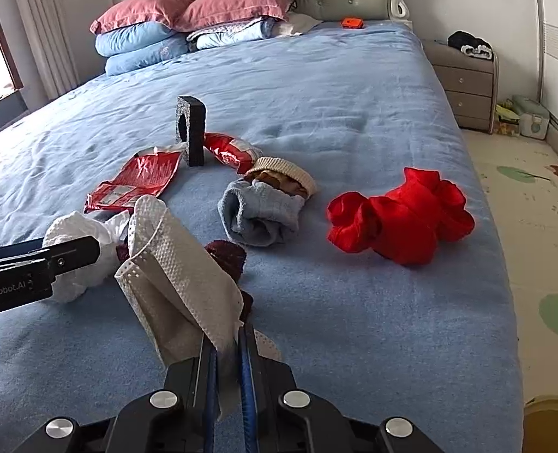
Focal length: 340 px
Input: Let me know the depth of point (460, 264). Roughly is fine.
Output: ~195 millimeters
Input: In terms of distance to the camera, which is greater: point (393, 320) or the white perforated face mask seen at (181, 284)?
Output: Point (393, 320)
Input: What's the as-the-crow-flies distance from point (129, 273) to the white perforated face mask seen at (181, 284)? Roughly is fine.
Output: ~28 millimeters
Input: Now find how far point (18, 202) is from point (469, 169). Roughly is fine.
Output: ~588 millimeters
Input: Let me know the depth of point (390, 386). Roughly is fine.
Output: ~134 millimeters
